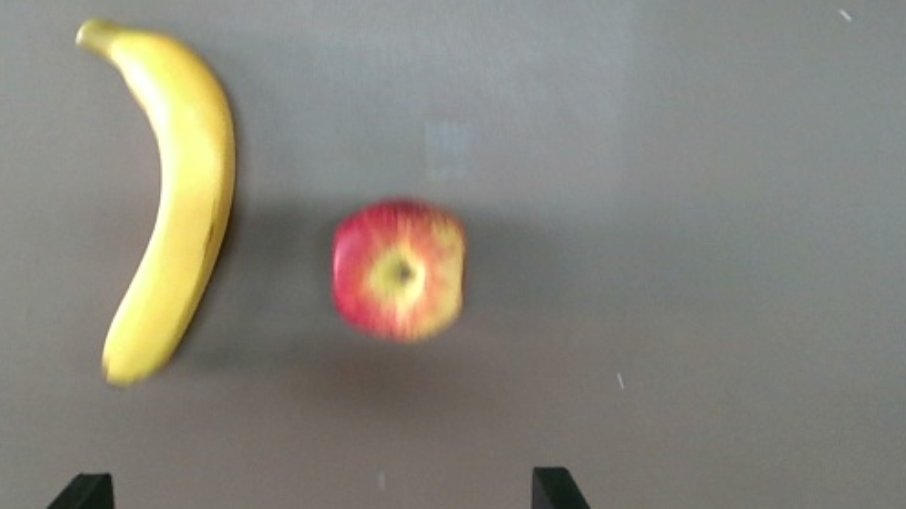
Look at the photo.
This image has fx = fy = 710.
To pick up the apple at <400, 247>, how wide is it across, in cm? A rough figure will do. Around 6 cm
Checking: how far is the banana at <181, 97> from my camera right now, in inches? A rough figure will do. Around 13 in
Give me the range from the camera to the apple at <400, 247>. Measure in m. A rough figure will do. Around 0.33 m
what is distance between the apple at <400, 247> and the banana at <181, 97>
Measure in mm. Around 128 mm
